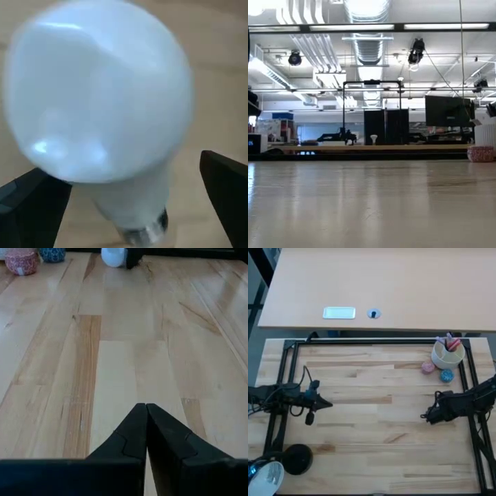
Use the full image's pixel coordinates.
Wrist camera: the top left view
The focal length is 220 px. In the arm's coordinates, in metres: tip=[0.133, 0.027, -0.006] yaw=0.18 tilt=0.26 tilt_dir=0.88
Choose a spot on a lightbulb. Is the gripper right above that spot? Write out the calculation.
Lightbulb: pixel (99, 103)
Where the gripper would land: (135, 152)
Gap right in the image ≈ -0.025 m
Gap up in the image ≈ 0.032 m
Image right, in the arm's axes = (cos(yaw), sin(yaw)) = (cos(0.18), sin(0.18)) = (0.984, 0.179)
Image up, in the arm's axes = (-sin(yaw), cos(yaw)) = (-0.179, 0.984)
Move = gap right × image right + gap up × image up = -0.025 × (0.984, 0.179) + 0.032 × (-0.179, 0.984) = (-0.030, 0.027) m
Goal = tip + move = (0.133, 0.027) + (-0.030, 0.027) = (0.103, 0.054) m
Distance to move = √((-0.030)² + 0.027²) = 0.040 m
Lined up (within 0.02 m)? 0.040 ≥ 0.02, so no
